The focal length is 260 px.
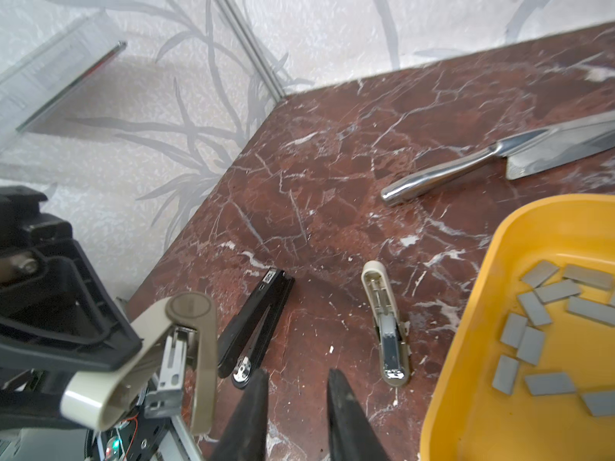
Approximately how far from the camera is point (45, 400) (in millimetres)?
98

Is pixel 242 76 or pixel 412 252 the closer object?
pixel 412 252

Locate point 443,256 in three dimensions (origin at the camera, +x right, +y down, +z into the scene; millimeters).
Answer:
(153, 28, 303)

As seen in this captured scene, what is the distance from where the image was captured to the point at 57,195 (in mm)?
523

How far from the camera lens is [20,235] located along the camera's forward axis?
117mm

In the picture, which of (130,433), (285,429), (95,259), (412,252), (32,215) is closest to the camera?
(32,215)

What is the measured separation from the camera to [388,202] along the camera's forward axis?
1.185 ft

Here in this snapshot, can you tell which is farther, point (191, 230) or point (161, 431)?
point (191, 230)

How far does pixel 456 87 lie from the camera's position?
447mm

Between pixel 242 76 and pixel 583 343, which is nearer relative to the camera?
pixel 583 343

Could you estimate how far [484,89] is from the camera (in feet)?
1.354

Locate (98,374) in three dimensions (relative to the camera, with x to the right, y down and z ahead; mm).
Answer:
(-79, 51, 94)

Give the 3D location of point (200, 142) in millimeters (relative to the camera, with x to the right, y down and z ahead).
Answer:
(-301, -231, 716)

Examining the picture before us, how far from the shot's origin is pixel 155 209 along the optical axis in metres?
0.663

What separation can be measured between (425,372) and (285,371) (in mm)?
159

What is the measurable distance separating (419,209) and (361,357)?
19.1 centimetres

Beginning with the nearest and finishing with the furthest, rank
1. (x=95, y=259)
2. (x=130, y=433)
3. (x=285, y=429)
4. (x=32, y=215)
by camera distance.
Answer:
(x=32, y=215)
(x=285, y=429)
(x=130, y=433)
(x=95, y=259)

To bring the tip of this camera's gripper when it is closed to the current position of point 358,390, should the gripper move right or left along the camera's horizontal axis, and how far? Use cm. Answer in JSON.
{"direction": "right", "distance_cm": 5.8}

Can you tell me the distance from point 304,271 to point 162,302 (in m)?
0.266

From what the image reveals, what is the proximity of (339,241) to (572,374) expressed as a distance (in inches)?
9.94

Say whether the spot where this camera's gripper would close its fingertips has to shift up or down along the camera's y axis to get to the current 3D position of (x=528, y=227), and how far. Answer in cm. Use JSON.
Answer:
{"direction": "up", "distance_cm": 5.3}

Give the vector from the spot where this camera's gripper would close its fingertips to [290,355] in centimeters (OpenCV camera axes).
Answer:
(-1.7, 9.6, 23.1)

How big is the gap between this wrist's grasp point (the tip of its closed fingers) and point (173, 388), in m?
0.047

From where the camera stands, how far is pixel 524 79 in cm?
38.6

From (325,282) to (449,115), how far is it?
0.311 metres

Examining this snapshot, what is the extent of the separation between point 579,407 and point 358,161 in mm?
371

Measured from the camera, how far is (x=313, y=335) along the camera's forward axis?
325 mm
